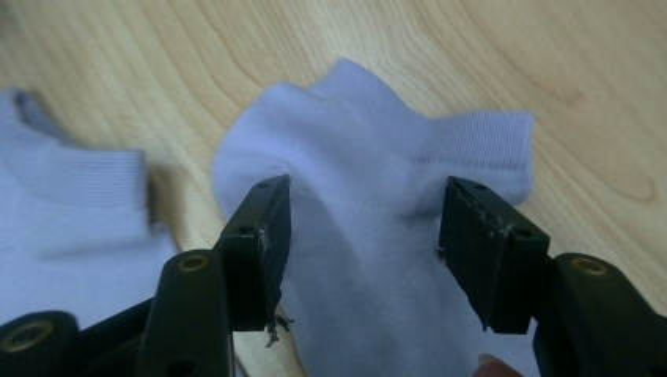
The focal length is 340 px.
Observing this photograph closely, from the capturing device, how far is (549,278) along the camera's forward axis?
6.7cm

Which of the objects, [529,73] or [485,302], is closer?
[485,302]

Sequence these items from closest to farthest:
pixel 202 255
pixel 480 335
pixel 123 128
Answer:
1. pixel 202 255
2. pixel 480 335
3. pixel 123 128

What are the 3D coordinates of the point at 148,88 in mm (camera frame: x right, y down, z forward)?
(-65, -35, 119)

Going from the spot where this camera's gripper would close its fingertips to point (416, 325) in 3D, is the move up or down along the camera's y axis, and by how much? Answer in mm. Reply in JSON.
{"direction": "down", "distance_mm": 36}

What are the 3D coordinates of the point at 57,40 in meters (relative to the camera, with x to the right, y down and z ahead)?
(-0.098, -0.053, 0.121)

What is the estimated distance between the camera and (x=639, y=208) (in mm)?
118

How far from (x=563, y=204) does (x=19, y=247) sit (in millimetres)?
177

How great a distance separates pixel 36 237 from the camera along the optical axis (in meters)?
0.103

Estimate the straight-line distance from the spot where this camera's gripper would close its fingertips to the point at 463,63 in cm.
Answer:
6.7

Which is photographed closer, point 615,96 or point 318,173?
point 318,173

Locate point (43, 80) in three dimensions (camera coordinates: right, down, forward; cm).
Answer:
(-10.1, -3.7, 11.8)

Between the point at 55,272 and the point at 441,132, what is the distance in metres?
0.124

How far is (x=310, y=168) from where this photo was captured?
3.77 inches

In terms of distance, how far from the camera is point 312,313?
0.107 metres

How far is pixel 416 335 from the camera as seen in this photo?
0.104m

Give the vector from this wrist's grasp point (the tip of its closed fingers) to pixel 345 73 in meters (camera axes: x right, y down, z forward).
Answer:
(-0.004, -0.047, 0.008)

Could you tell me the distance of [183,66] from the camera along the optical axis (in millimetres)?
121

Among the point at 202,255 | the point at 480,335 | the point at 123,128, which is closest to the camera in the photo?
the point at 202,255

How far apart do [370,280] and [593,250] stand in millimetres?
78

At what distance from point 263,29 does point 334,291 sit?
0.316 feet

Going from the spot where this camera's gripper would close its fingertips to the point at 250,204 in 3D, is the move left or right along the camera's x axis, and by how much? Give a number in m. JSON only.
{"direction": "left", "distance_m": 0.028}

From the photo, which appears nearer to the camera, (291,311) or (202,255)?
(202,255)

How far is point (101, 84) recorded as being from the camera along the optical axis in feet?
0.390

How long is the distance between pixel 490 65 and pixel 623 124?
0.053 meters

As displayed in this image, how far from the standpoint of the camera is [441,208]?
96 millimetres
